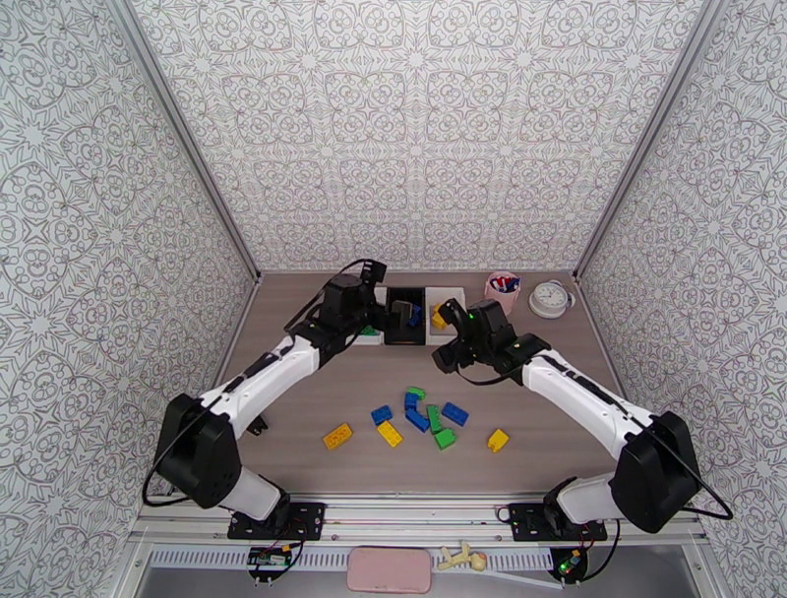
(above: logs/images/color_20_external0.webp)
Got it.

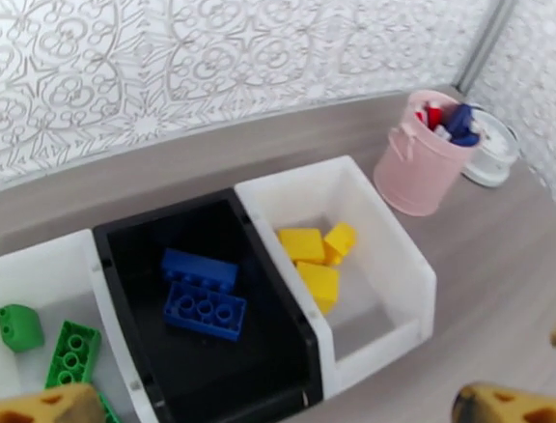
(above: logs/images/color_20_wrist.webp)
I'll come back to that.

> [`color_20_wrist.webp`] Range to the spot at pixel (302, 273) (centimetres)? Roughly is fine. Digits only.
35
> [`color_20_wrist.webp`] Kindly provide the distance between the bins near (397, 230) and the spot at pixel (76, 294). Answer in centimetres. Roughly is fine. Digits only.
29
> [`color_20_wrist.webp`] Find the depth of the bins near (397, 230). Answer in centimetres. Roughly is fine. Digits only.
34
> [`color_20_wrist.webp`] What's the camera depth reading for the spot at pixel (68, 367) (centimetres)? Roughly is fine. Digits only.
26
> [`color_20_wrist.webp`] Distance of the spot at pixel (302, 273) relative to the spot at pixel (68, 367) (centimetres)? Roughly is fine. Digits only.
21
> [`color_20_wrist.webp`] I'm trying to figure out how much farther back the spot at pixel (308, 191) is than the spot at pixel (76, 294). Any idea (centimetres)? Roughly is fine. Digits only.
6
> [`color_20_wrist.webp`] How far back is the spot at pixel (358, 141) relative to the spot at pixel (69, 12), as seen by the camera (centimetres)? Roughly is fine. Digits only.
22
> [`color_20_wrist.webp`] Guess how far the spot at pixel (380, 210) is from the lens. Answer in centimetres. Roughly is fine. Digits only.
35
